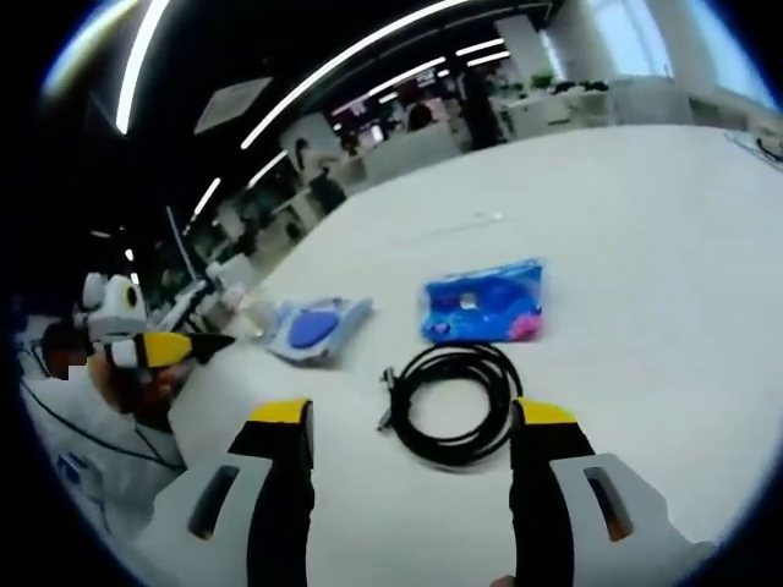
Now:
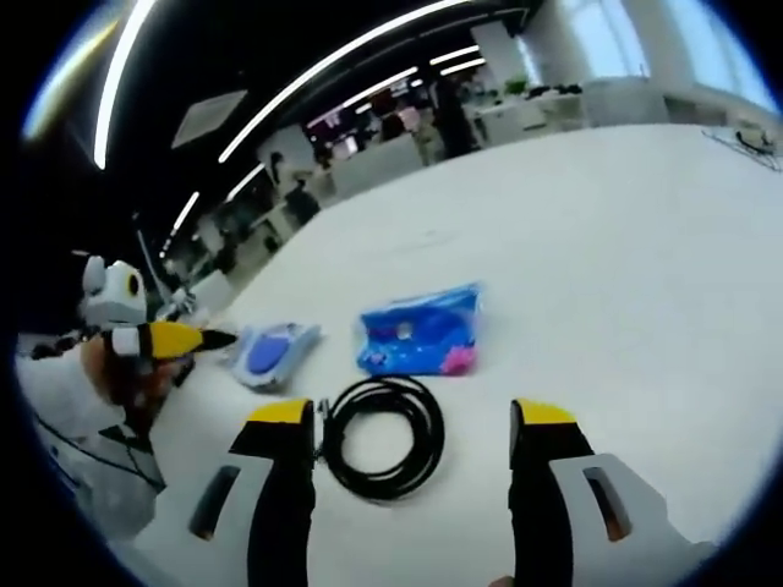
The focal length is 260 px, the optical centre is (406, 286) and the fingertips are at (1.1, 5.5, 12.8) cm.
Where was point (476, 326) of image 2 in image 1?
[542, 296]
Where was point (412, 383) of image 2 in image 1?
[488, 348]
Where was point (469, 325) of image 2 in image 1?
[534, 295]
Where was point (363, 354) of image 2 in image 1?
[427, 323]
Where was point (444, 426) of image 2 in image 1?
[518, 389]
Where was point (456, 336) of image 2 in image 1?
[522, 305]
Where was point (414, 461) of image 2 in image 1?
[490, 426]
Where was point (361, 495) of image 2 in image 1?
[431, 461]
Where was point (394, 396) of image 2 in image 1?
[467, 363]
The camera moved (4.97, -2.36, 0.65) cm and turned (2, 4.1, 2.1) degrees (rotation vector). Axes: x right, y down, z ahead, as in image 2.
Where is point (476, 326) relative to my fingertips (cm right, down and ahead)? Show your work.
In image 1: (542, 296)
Lens distortion: too large to triangulate
Depth ≈ 22.6 cm
Right of the camera ≈ 6.3 cm
Down from the camera ≈ 3.7 cm
From the fingertips = (right, down, depth) - fingertips = (6.3, 3.7, 22.6) - (1.1, 5.5, 12.8) = (5.2, -1.8, 9.8) cm
Between the fingers? no
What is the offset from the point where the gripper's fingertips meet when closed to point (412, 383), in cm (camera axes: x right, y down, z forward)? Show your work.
In image 1: (488, 348)
Lens distortion: small
Without the rotation = (488, 348) rotated by (-2, -4.1, -2.1) degrees = (471, 354)
Shift in x = 471 - 412 = 59 px
Pixels from centre = 471 - 406 = 65 px
Depth = (focal length * move right - pixels from centre * move ahead) / shift = (260 * 4.97 - 65 * 0.65) / 59 = (1292.2 - 42.25) / 59 = 1249.95 / 59 = 21.2 cm
Right of the camera ≈ 0.6 cm
Down from the camera ≈ 8.4 cm
From the fingertips = (right, down, depth) - fingertips = (0.6, 8.4, 21.2) - (1.1, 5.5, 12.8) = (-0.5, 2.9, 8.4) cm
Between the fingers? no
